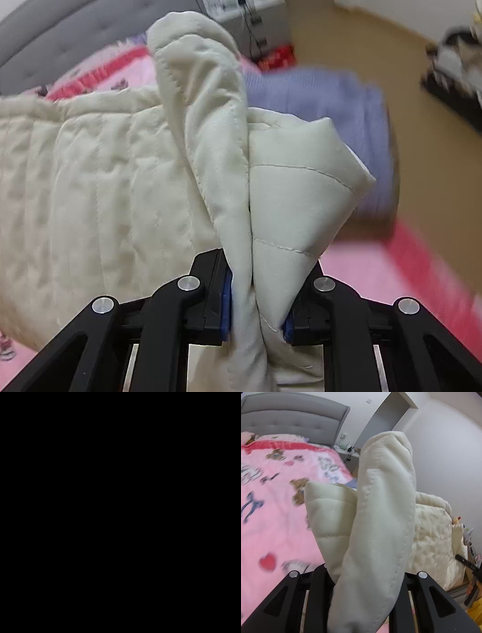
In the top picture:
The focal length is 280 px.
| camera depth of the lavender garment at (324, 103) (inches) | 17 |
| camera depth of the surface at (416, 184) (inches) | 40 |
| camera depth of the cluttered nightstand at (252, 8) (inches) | 56 |
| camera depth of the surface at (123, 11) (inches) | 51 |
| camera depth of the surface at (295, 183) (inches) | 3 |
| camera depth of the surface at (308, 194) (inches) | 3 |
